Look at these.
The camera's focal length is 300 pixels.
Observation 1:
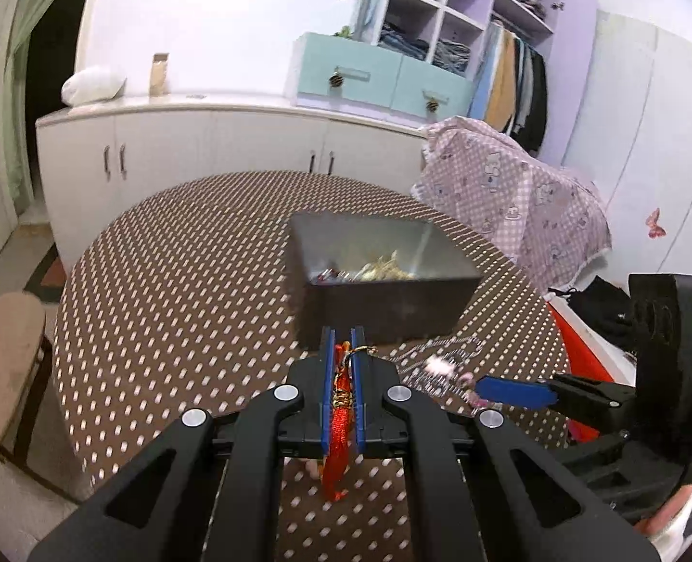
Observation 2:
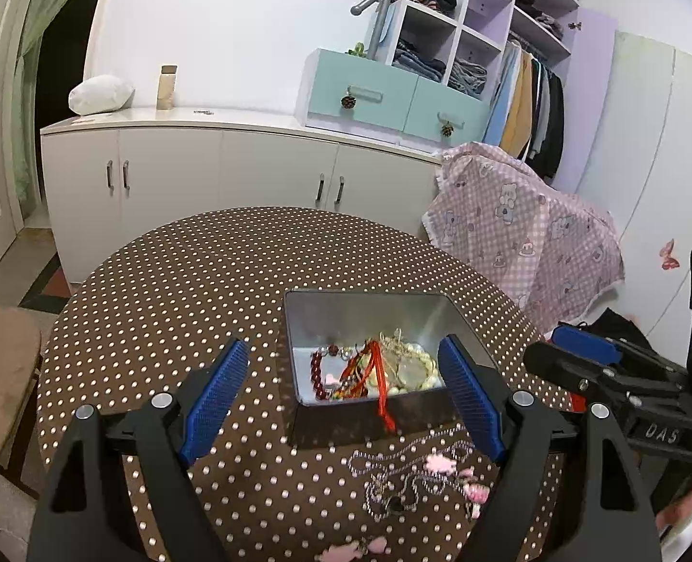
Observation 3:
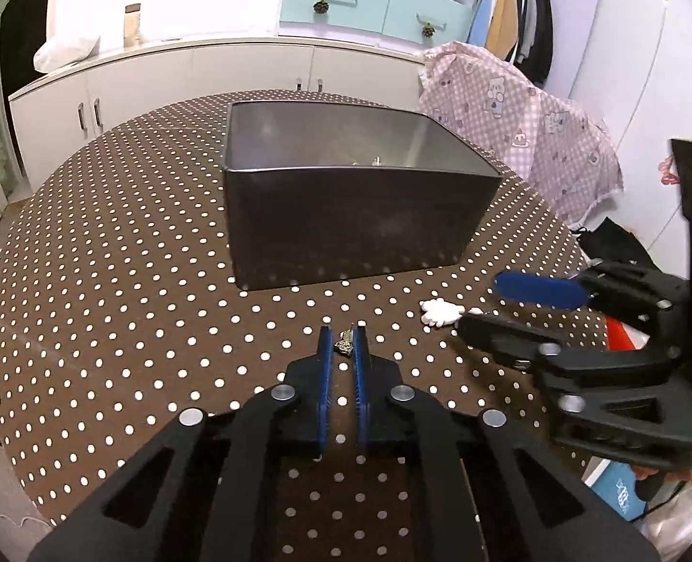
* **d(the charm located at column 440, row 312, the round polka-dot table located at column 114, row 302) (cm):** 17.0
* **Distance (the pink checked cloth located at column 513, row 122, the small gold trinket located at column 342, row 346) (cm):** 82.8
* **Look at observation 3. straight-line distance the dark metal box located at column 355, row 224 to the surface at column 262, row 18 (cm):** 134.4
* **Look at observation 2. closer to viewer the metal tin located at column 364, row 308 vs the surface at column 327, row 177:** metal tin located at column 364, row 308
